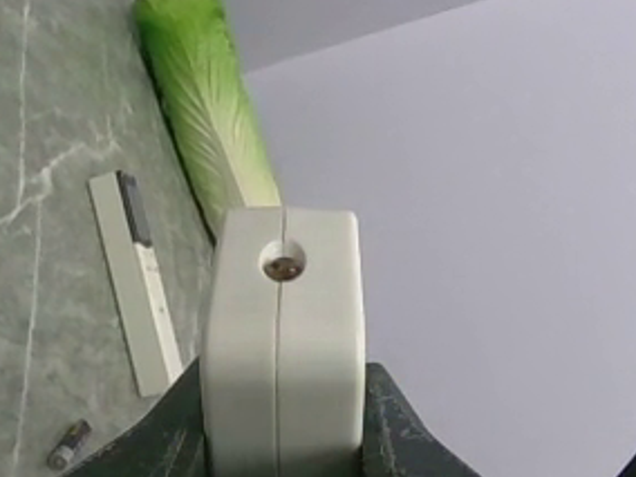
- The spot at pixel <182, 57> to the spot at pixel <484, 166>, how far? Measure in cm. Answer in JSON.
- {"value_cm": 33}
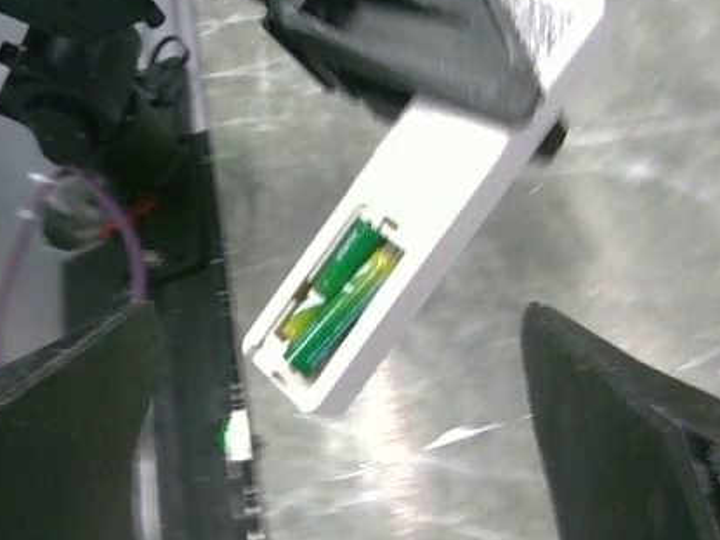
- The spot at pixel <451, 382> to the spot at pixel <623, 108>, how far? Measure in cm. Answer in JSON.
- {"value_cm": 20}
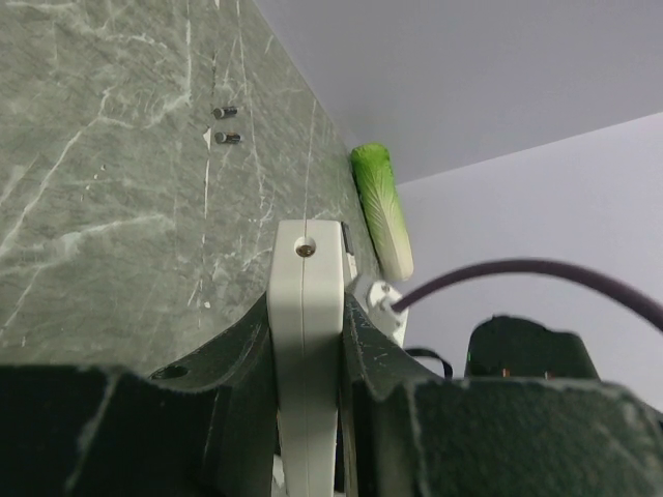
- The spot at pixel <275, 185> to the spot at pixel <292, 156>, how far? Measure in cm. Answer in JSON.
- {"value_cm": 9}
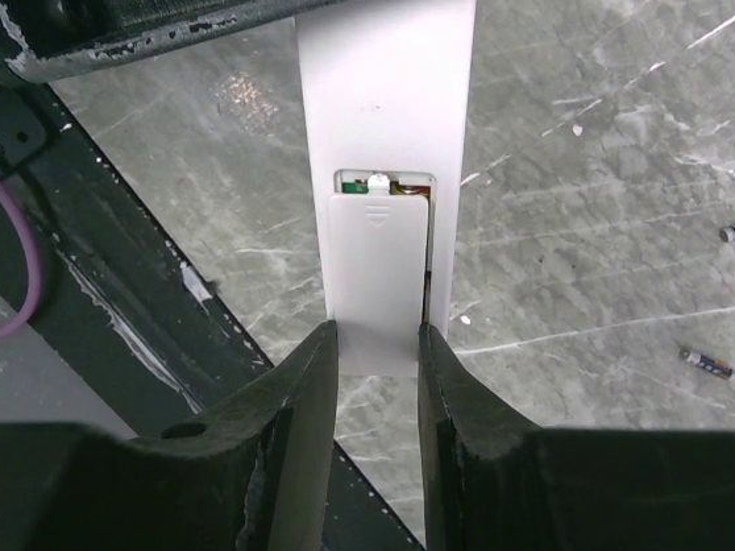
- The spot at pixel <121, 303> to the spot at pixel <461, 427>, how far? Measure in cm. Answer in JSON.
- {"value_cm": 34}
